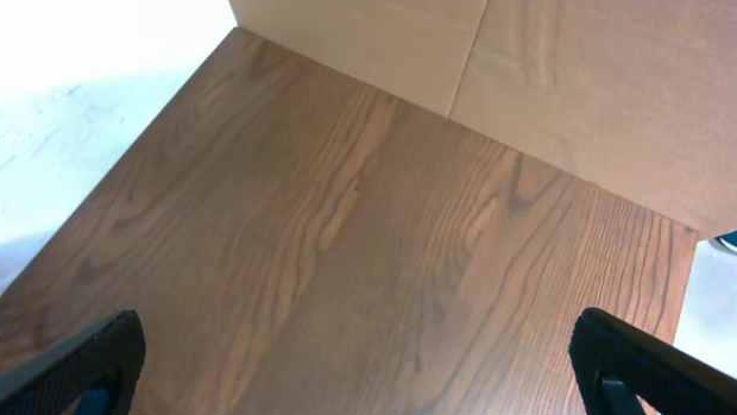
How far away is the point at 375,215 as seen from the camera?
555mm

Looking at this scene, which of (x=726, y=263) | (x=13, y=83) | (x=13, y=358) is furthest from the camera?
(x=726, y=263)

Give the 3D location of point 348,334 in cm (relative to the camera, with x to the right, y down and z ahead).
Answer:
(-2.5, 16.3, 49.7)

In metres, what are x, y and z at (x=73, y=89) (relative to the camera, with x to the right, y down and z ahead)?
(-0.372, -0.148, 0.473)

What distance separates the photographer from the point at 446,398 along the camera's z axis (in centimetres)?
47.2

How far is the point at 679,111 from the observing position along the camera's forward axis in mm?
406

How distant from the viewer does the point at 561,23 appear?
38.7 cm

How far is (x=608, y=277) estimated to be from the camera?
0.527 meters

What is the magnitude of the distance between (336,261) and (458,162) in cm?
23.5

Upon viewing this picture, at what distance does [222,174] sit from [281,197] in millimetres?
99

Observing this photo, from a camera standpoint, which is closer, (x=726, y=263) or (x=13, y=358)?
(x=13, y=358)

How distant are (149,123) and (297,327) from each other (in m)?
0.404

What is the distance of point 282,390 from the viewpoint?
0.473 metres

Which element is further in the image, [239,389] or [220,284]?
[220,284]

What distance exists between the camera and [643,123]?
1.439ft

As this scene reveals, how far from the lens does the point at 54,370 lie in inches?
2.70

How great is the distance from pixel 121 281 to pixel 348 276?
0.310 meters

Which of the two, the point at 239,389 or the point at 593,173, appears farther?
the point at 593,173

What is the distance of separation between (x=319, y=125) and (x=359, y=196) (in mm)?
138

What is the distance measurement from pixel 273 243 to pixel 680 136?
1.671 ft

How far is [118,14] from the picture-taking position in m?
0.480

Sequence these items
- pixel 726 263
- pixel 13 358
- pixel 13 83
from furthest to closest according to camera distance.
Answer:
1. pixel 726 263
2. pixel 13 358
3. pixel 13 83

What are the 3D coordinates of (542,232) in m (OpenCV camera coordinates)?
(0.246, 0.035, 0.548)
